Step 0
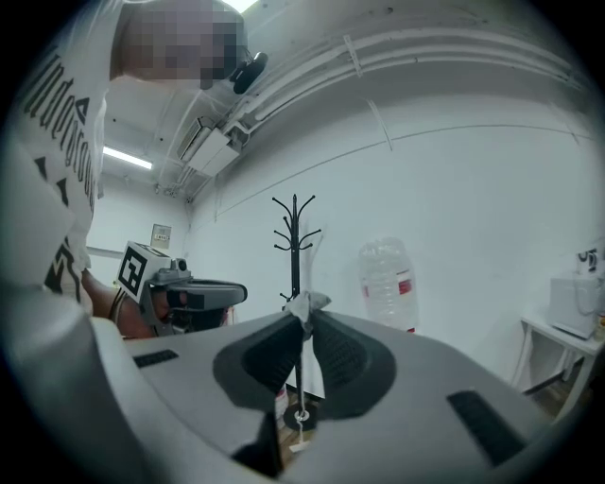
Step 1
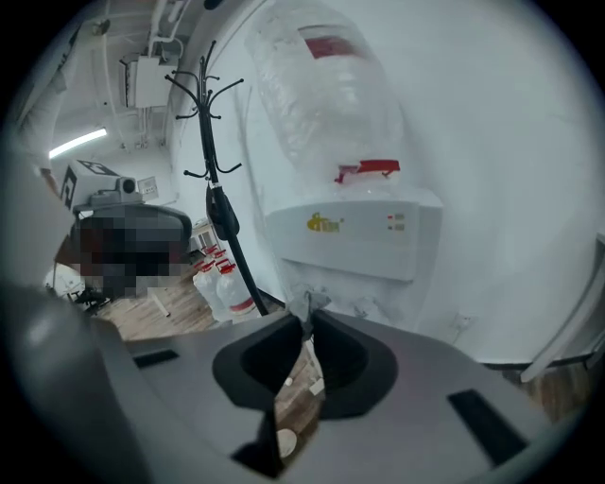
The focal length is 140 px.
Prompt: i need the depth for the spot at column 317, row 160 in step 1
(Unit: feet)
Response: 0.8

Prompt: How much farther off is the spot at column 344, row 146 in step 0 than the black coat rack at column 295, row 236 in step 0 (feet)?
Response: 0.5

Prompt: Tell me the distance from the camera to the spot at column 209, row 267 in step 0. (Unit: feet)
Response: 7.1

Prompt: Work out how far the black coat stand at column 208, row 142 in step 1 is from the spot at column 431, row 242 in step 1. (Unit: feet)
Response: 2.7

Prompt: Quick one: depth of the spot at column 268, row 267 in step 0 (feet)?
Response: 4.5

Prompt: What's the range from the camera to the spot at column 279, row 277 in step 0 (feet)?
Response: 4.2

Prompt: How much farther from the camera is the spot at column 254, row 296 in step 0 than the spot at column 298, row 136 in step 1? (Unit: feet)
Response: 4.0

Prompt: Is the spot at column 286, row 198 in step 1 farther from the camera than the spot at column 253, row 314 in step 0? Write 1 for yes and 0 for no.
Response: 0

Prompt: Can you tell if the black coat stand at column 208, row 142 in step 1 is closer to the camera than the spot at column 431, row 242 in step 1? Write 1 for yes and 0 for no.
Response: 0

